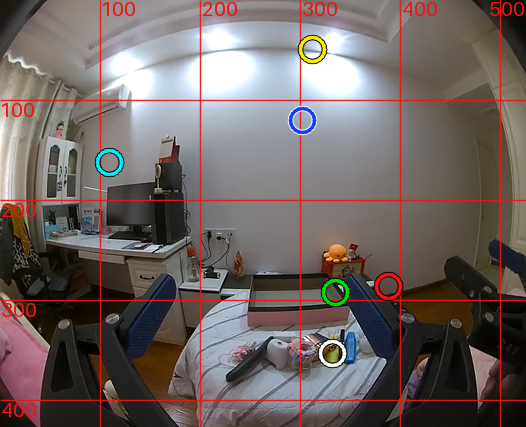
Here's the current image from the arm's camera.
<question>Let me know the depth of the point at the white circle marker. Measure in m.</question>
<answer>About 0.34 metres.</answer>
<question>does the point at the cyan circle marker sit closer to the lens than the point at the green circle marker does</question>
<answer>No.</answer>
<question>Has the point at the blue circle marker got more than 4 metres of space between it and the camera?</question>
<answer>No.</answer>
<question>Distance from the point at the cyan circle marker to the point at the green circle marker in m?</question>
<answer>About 2.21 metres.</answer>
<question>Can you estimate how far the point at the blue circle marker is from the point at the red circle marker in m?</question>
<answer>About 1.82 metres.</answer>
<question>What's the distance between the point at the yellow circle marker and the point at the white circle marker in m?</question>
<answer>About 2.32 metres.</answer>
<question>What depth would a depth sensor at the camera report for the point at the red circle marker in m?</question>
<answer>About 1.68 metres.</answer>
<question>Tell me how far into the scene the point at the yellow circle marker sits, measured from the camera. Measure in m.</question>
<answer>About 1.48 metres.</answer>
